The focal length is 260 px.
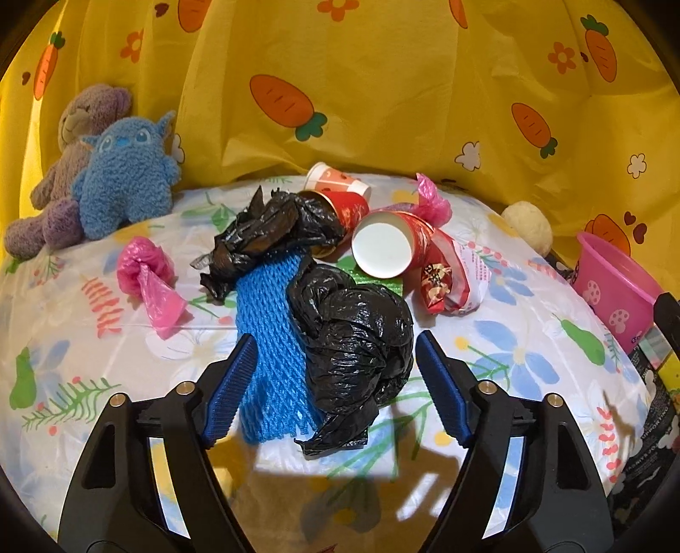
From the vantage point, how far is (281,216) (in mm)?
207

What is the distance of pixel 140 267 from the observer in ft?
0.586

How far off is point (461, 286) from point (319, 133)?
37.9 cm

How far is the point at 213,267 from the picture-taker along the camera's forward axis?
0.692 ft

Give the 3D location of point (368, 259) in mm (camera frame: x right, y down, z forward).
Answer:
(25, -9, 203)

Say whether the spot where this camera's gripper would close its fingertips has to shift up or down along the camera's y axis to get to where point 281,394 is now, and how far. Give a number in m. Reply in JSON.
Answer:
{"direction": "down", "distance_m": 0.039}

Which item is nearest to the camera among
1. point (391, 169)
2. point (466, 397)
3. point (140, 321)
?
point (466, 397)

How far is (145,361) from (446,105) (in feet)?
1.650

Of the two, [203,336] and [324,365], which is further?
[203,336]

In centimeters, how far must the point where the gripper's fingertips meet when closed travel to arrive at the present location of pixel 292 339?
4.4

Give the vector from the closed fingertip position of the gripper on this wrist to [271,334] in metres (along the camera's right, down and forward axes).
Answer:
(-0.043, 0.008, 0.035)

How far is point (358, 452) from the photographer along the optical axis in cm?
12.2

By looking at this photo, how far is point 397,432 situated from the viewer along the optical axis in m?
0.133

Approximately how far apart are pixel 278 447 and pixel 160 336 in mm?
130

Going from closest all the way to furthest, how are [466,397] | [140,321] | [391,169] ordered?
[466,397]
[140,321]
[391,169]

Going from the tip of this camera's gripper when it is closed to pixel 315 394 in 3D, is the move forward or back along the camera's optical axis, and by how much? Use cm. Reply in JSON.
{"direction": "back", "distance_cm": 2.2}

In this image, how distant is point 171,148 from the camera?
0.342m

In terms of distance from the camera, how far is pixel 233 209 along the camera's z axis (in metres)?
0.346

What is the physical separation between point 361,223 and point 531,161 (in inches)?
22.75

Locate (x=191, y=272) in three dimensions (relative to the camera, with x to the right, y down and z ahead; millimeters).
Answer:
(-151, 1, 241)

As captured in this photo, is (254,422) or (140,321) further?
(140,321)

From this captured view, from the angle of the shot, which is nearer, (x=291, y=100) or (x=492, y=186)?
(x=291, y=100)

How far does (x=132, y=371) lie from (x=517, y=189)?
2.453ft

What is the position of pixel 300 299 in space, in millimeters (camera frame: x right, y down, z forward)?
(-19, 15, 136)

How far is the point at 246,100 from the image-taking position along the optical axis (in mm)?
356

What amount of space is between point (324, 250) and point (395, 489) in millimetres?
188

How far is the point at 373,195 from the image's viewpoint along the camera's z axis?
42.7 cm
